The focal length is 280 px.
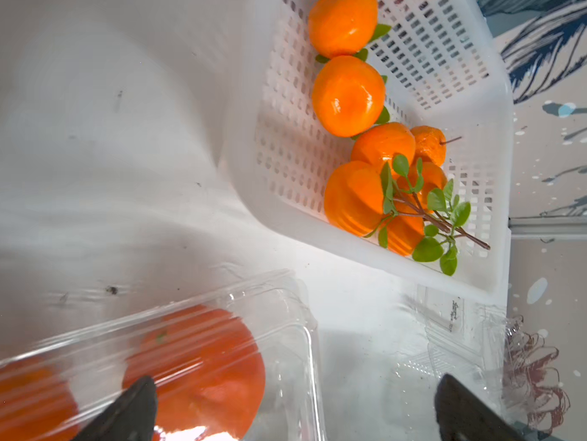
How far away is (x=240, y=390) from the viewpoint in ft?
0.63

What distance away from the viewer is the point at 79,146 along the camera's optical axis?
16.9 centimetres

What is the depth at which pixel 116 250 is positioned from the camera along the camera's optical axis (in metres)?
0.18

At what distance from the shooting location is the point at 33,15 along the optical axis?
15.8 cm

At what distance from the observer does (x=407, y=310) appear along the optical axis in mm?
389

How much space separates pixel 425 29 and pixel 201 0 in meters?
0.23

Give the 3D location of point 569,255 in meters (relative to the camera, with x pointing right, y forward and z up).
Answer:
(0.633, 0.651, -0.075)

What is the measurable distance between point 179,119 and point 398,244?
226 mm

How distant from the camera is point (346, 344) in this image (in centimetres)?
31.0

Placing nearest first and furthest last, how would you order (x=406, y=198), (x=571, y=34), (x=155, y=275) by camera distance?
(x=155, y=275) < (x=406, y=198) < (x=571, y=34)

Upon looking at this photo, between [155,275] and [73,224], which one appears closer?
[73,224]

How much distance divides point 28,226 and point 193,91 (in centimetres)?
12.9

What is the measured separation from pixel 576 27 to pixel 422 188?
20.9 centimetres

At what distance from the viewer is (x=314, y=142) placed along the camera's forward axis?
0.28m

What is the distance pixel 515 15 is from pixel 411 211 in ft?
0.70

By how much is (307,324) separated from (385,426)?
0.628 ft

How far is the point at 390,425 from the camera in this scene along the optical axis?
0.36m

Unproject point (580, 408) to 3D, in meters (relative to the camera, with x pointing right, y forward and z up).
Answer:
(0.576, 0.563, -0.354)

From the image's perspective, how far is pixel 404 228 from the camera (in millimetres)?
283

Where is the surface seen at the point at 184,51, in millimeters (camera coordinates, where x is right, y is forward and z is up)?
(-79, 210, 114)

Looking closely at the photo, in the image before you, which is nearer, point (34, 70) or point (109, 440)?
point (109, 440)

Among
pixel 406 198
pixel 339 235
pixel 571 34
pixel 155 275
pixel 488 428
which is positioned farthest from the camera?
pixel 571 34

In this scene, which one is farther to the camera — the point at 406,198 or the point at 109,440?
the point at 406,198
